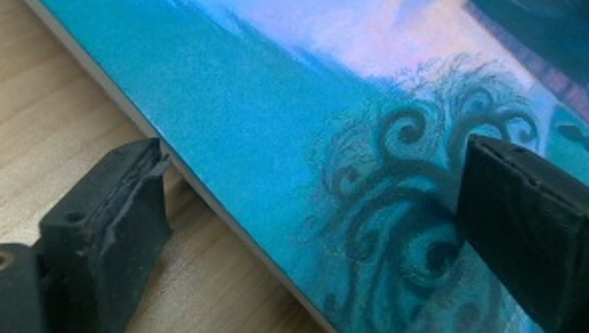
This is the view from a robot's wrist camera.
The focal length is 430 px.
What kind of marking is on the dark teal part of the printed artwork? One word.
Swirls

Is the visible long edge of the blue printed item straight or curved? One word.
Straight

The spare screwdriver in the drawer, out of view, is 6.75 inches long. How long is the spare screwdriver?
The spare screwdriver is 6.75 inches long.

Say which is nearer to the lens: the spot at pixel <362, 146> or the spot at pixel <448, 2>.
The spot at pixel <362, 146>.

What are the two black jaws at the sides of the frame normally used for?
Gripping and holding objects

